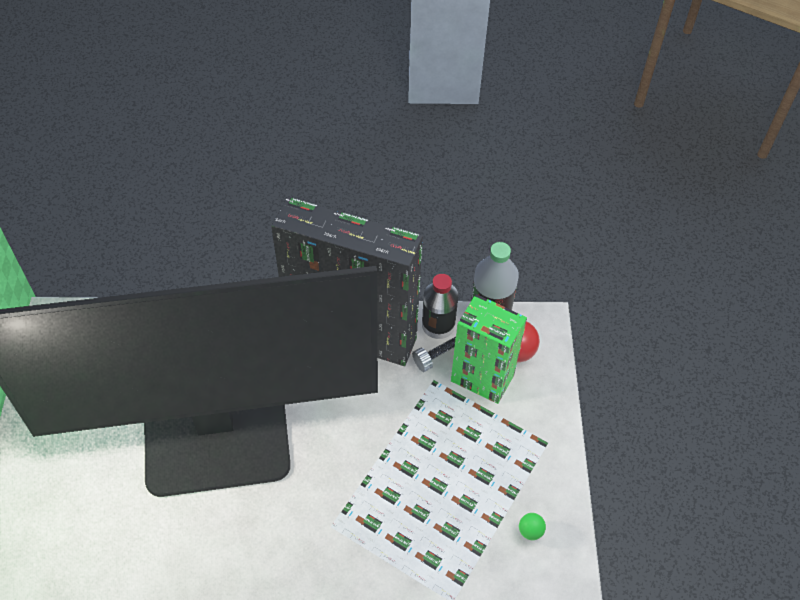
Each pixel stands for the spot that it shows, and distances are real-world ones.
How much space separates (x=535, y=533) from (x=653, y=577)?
2.616ft

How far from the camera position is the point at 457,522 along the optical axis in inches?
57.44

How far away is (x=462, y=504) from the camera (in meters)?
1.475

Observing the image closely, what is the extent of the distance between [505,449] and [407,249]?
366 mm

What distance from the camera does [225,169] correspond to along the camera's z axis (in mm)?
2724

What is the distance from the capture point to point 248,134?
2800 millimetres

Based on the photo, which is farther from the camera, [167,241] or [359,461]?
[167,241]

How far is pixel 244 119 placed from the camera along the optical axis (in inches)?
111.54

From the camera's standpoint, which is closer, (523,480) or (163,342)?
(163,342)

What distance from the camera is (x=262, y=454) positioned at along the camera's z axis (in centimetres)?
150.6

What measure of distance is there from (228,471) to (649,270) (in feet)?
4.715

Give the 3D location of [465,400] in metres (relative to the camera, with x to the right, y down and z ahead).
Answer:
(0.105, 0.161, 1.575)

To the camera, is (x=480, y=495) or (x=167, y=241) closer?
(x=480, y=495)

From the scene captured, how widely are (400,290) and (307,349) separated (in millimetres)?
176

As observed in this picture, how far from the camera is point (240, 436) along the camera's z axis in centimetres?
152.2

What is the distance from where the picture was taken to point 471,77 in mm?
2792

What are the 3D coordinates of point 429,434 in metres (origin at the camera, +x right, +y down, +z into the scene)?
(0.046, 0.211, 1.540)

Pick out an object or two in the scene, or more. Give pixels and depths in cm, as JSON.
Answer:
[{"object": "ball", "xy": [532, 526], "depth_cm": 141.7}, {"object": "bolt", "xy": [427, 357], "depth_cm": 157.8}]
